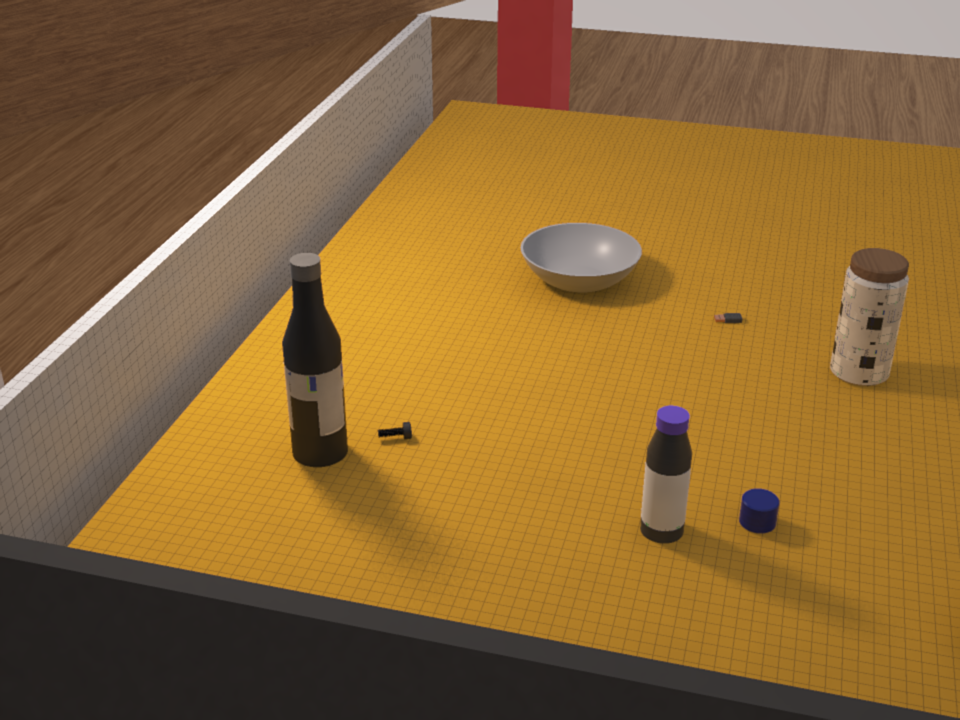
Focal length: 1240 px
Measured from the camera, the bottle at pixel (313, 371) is 1.3 metres away.
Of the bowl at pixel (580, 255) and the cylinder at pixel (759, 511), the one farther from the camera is the bowl.
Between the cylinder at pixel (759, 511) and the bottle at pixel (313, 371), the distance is 0.5 metres.
